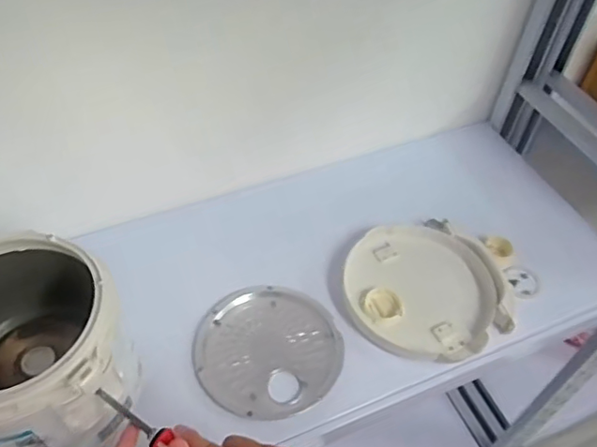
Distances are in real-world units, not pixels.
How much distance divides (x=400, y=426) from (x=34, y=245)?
129.8cm

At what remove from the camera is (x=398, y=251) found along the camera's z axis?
83.3cm

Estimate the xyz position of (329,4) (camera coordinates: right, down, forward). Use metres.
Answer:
(0.058, -0.403, 1.022)

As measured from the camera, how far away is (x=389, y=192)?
4.011 feet

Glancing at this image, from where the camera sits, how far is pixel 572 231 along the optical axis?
97.6cm

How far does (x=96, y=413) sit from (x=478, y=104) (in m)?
0.863

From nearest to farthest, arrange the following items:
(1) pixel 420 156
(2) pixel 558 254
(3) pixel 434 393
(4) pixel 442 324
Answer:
(4) pixel 442 324, (2) pixel 558 254, (1) pixel 420 156, (3) pixel 434 393

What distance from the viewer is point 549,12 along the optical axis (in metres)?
0.910

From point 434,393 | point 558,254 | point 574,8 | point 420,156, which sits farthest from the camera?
point 434,393

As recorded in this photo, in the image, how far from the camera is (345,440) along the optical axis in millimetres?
1670

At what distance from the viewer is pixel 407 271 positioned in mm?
811

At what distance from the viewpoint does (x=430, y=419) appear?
1578mm

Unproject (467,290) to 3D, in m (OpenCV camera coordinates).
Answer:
(0.245, 0.096, 0.811)

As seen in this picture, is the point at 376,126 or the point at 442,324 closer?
the point at 442,324

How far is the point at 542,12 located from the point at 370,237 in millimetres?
474

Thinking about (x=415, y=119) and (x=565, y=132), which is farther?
(x=415, y=119)

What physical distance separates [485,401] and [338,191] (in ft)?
2.702

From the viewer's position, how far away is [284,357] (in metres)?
0.723

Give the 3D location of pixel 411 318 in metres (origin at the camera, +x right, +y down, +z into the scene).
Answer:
(0.155, 0.130, 0.766)

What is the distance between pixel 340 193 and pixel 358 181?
0.157ft

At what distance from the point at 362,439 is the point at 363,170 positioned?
0.870 metres

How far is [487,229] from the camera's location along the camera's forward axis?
1.123m

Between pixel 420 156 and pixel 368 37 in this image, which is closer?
pixel 368 37
